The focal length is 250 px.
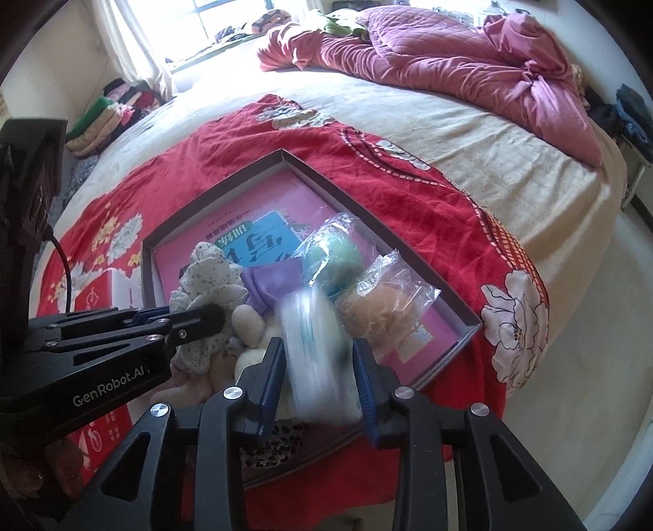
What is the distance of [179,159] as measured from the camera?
44.6 cm

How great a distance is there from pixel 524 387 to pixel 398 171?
10.98 inches

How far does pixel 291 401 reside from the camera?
0.109 m

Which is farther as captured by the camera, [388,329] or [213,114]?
[213,114]

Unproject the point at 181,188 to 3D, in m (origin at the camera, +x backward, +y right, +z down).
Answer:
(-0.371, -0.244, -0.160)

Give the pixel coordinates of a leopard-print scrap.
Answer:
(269, 445)

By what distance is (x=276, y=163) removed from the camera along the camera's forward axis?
12.09 inches

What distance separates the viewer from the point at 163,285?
256mm

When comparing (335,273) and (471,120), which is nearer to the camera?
(335,273)

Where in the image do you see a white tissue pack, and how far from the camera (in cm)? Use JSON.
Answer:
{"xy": [314, 343], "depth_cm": 11.1}

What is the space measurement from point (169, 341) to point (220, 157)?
0.381 meters

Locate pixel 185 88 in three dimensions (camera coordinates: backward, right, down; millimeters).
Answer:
(-1700, -1371, -1921)

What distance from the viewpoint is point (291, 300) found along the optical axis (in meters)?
0.133

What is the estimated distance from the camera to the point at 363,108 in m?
0.405

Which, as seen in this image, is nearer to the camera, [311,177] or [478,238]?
[478,238]

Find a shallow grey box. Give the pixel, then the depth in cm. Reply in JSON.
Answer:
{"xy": [352, 206], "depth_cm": 22.7}

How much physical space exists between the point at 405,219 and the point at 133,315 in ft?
0.808

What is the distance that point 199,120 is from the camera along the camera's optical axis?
59.7cm

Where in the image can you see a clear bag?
(383, 302)

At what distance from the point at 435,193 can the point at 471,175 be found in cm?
8.0

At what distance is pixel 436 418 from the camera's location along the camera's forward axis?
0.205 feet

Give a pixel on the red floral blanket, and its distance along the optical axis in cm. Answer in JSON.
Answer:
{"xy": [408, 179], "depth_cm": 25.4}

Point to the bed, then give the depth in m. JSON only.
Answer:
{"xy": [489, 135], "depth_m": 0.296}
